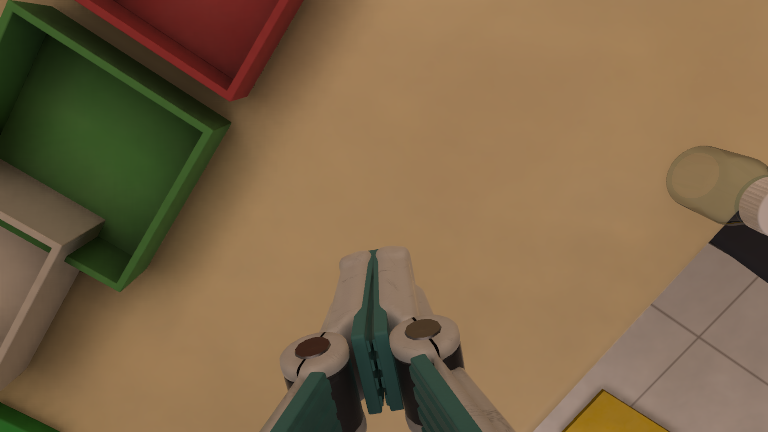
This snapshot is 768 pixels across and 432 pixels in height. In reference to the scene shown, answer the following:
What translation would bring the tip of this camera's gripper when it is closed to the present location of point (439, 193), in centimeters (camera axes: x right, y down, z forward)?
(4.1, -4.4, 18.9)

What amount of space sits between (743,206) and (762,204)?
0.013 meters

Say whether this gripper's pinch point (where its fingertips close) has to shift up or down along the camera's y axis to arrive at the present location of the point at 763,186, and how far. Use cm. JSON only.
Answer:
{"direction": "up", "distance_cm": 4.4}

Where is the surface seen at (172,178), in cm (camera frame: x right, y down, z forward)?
(-14.7, -2.6, 35.2)

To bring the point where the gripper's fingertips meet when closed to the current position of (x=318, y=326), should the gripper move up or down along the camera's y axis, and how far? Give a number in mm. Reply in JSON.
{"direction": "down", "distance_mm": 57}

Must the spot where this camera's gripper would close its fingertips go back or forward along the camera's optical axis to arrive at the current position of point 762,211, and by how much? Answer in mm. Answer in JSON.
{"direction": "forward", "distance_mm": 104}

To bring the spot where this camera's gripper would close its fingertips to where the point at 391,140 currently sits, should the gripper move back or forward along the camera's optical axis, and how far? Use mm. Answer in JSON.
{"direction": "forward", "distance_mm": 177}

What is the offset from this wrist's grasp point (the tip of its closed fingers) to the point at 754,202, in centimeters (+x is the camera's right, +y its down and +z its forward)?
(20.4, -3.5, 10.8)

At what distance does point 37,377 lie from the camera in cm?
40.3

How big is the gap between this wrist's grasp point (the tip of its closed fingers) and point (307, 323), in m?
0.233

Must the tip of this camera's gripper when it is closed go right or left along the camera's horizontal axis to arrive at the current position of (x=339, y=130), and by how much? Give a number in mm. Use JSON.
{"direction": "left", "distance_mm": 29}

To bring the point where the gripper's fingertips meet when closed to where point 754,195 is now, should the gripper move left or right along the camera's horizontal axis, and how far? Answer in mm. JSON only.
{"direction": "right", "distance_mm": 206}

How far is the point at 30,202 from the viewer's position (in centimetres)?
32.8

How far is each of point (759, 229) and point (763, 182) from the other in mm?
26

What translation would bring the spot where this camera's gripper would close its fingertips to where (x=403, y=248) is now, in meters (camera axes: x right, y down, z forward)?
(0.008, -0.017, 0.004)

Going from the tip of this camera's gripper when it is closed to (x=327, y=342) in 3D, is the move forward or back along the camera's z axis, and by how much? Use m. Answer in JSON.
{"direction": "back", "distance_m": 0.047}

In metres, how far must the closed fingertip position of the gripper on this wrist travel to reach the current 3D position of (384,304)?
0.032

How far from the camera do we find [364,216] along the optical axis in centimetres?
36.4

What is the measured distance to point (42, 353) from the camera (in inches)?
15.60
